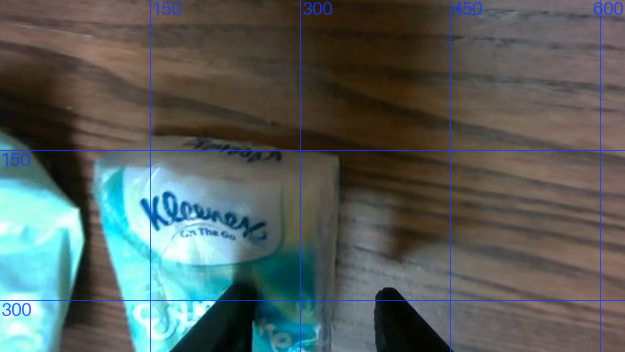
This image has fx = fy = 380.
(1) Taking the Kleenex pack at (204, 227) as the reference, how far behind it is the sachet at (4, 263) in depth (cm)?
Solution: About 2.6 centimetres
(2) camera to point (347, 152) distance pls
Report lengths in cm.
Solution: About 9.7 centimetres
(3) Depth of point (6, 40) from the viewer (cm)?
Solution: About 10.3 centimetres
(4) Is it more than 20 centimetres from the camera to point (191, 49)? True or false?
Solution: False
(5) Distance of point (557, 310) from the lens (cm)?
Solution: About 10.3 centimetres
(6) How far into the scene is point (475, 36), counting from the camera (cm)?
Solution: About 8.2 centimetres
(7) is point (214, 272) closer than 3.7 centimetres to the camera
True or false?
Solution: False
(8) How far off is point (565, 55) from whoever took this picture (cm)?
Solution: About 8.0 centimetres
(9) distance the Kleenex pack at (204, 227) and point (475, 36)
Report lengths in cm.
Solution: About 7.3 centimetres
